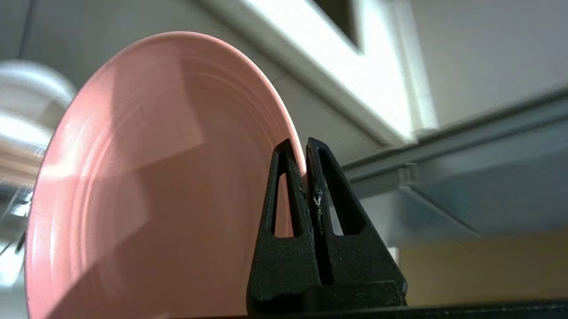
Q1. what is distance of the plate located at 146,186 to the camera
A1. 20.5 centimeters

Q2. what is distance of the surface at 147,97 to the camera
A2. 19.1 centimeters

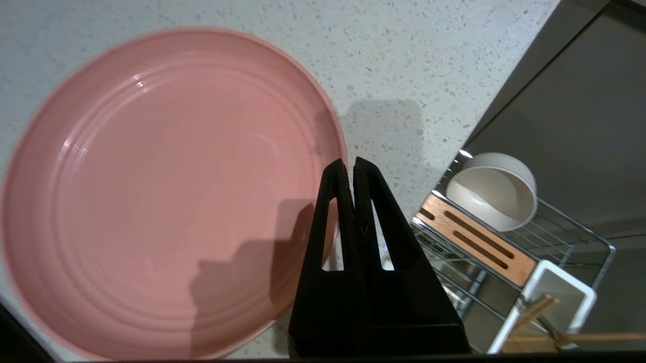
Q3. what is distance of the surface at 61,284 to the camera
A3. 17.0 centimeters

Q4. what is distance of the surface at 292,65 to the camera
A4. 18.9 centimeters

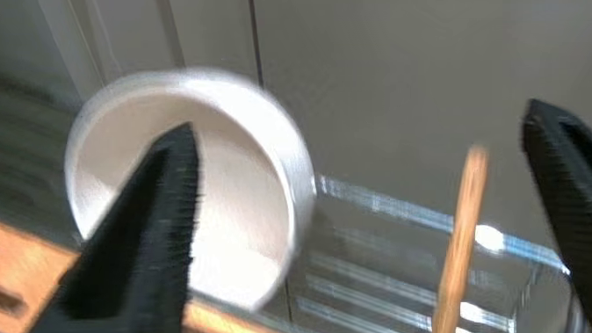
Q5. what is distance of the surface at 53,263 to the camera
A5. 31.2 centimeters

Q6. what is distance of the surface at 584,24 to the camera
A6. 27.9 centimeters

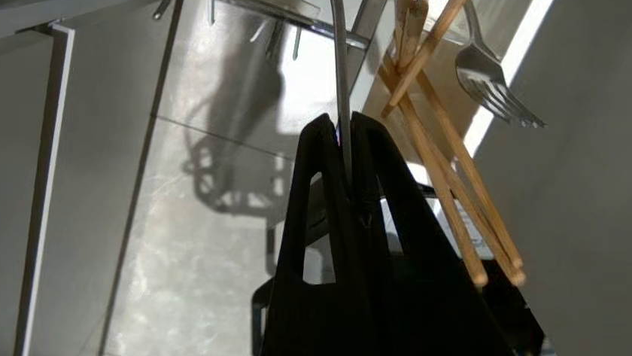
Q7. what is distance of the surface at 224,261 to the camera
A7. 116.8 centimeters

Q8. what is distance of the surface at 220,293 to the camera
A8. 120.4 centimeters

